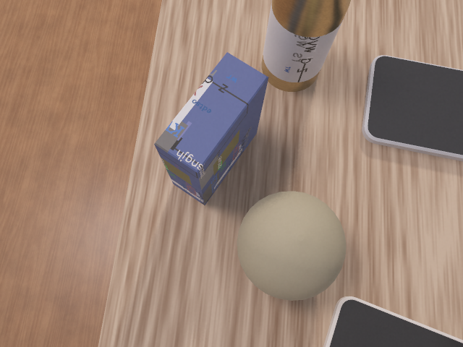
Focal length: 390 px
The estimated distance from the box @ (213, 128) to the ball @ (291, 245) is 76 mm.
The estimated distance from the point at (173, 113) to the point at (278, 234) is 139 mm.
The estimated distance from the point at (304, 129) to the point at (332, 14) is 94 mm.
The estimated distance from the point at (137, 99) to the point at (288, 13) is 916 mm.
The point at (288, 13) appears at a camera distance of 231 mm.
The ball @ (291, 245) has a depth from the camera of 210 mm.
